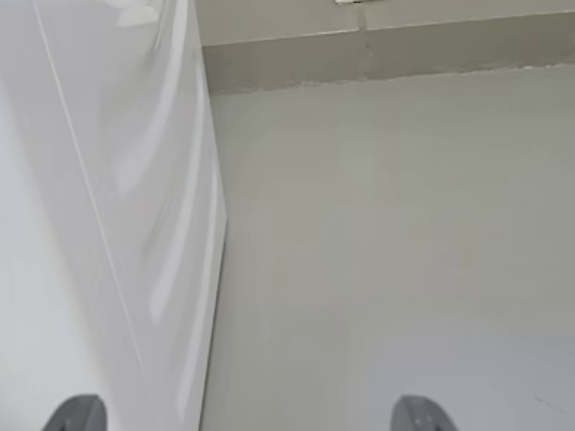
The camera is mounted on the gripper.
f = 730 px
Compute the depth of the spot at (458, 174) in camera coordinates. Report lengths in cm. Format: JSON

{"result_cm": 76.9}

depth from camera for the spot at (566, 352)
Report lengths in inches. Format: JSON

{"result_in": 22.0}

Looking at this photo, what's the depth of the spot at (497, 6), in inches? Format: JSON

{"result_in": 37.2}

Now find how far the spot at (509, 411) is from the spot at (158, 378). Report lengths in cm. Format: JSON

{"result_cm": 26.6}

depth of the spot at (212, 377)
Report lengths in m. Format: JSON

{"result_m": 0.566}

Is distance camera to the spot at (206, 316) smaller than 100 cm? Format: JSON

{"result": true}

